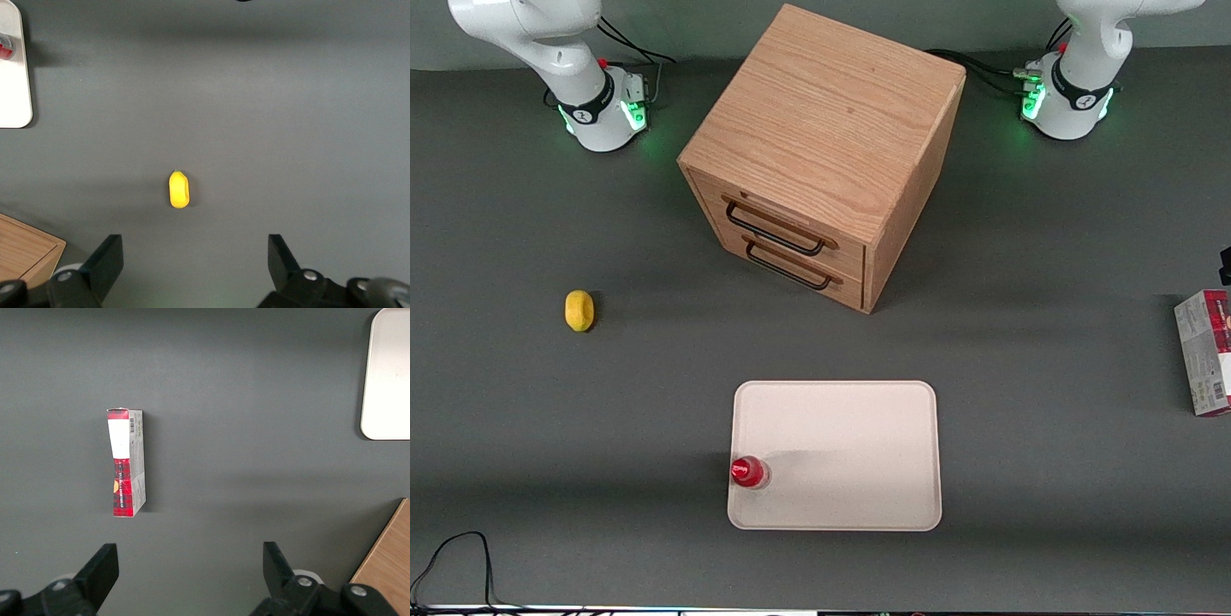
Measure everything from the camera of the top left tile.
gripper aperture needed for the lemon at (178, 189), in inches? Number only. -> 1.9
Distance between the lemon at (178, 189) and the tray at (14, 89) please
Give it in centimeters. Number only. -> 42.6
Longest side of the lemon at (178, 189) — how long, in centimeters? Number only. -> 8.6
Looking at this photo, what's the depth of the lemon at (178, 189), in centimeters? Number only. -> 55.0
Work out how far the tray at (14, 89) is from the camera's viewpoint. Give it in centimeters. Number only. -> 54.1
